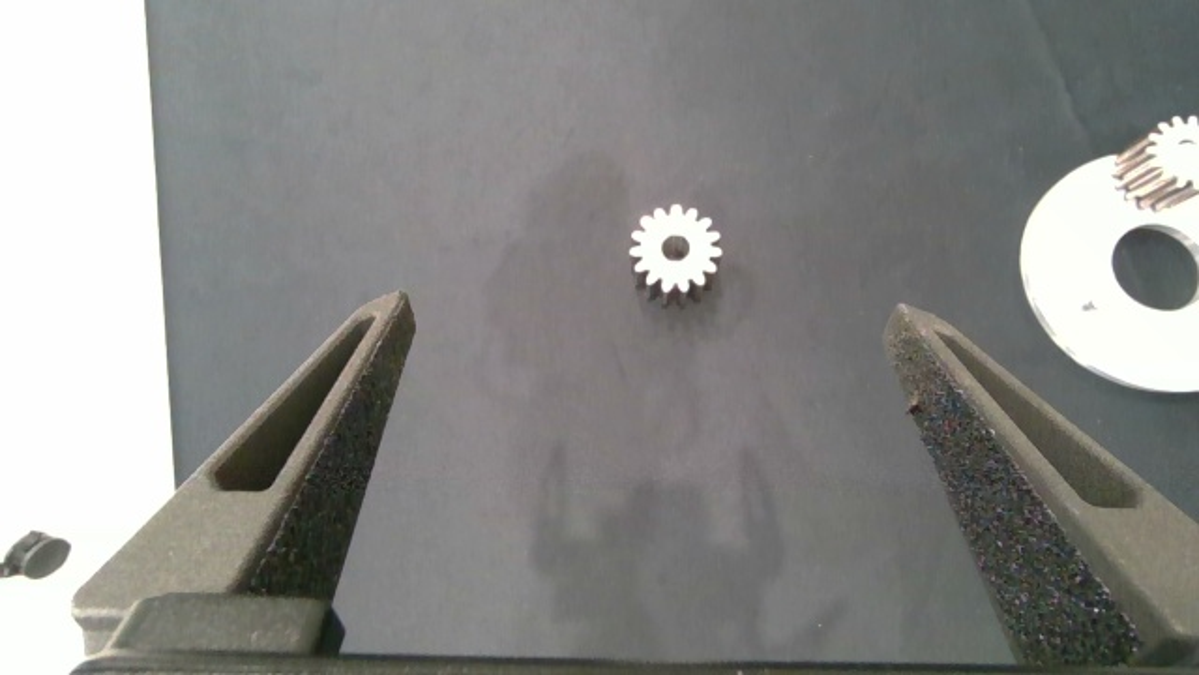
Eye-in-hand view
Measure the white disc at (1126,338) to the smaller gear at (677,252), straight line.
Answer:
0.255 m
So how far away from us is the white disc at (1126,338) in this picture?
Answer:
0.336 m
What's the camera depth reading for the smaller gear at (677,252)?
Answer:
0.359 m
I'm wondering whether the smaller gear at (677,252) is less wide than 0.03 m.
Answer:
no
